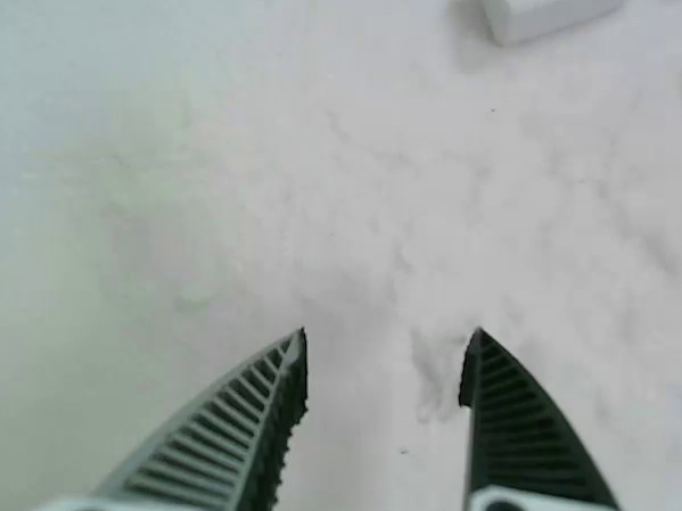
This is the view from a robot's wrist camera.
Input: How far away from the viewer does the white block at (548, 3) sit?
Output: about 16.6 cm
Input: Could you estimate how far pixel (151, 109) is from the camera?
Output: about 20.7 cm
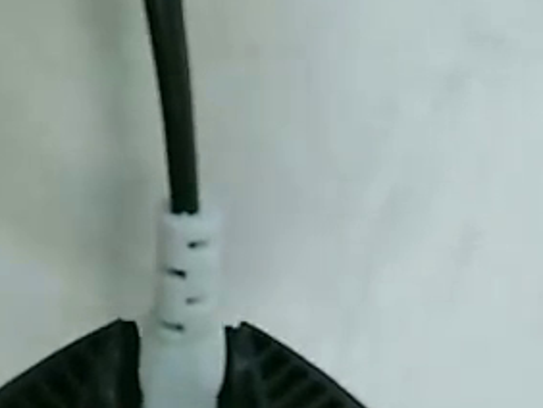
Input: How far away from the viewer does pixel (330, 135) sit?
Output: about 11.5 cm
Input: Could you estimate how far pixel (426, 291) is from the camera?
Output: about 12.6 cm
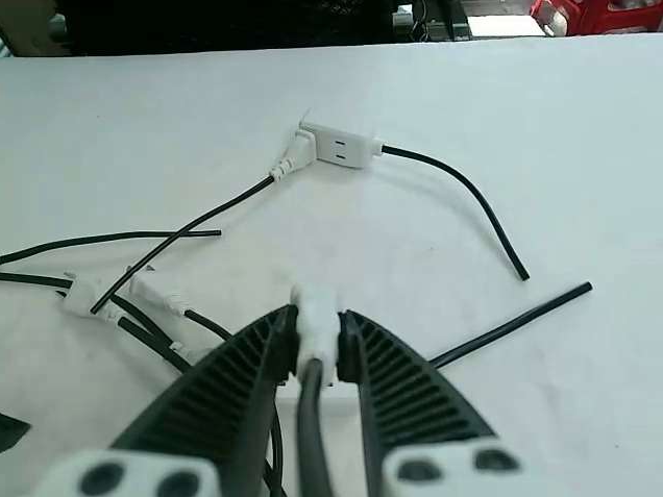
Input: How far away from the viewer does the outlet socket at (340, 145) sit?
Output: about 29.2 cm
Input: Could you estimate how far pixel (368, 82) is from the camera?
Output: about 36.6 cm
